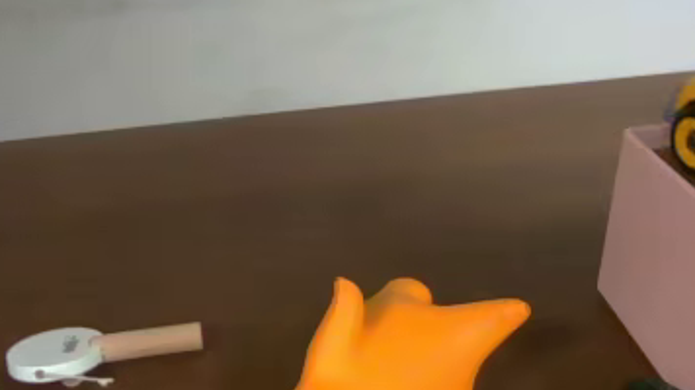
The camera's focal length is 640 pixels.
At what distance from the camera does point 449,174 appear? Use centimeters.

49.3 cm or so.

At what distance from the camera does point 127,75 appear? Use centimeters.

58.7 cm or so.

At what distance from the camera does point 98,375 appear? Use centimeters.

33.4 cm or so.

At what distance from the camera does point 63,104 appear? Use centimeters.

59.6 cm or so.

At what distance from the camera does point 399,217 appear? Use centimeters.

44.6 cm or so.

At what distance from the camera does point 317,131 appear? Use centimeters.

57.7 cm or so.

